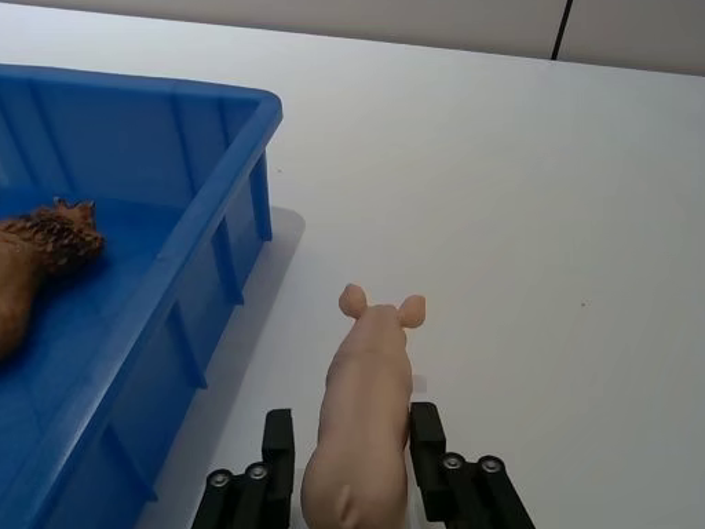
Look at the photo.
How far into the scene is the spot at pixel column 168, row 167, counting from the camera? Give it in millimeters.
From the lens, the spot at pixel column 168, row 167 is about 278 millimeters away.
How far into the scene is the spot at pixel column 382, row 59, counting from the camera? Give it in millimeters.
From the lens, the spot at pixel column 382, row 59 is about 448 millimeters away.
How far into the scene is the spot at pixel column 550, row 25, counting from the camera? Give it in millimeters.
From the lens, the spot at pixel column 550, row 25 is about 446 millimeters away.
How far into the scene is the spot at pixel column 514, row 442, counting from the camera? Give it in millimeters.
From the lens, the spot at pixel column 514, row 442 is about 205 millimeters away.
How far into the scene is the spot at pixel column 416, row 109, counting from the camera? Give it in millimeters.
From the lens, the spot at pixel column 416, row 109 is about 392 millimeters away.
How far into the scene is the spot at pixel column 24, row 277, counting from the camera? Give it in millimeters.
From the lens, the spot at pixel column 24, row 277 is about 222 millimeters away.
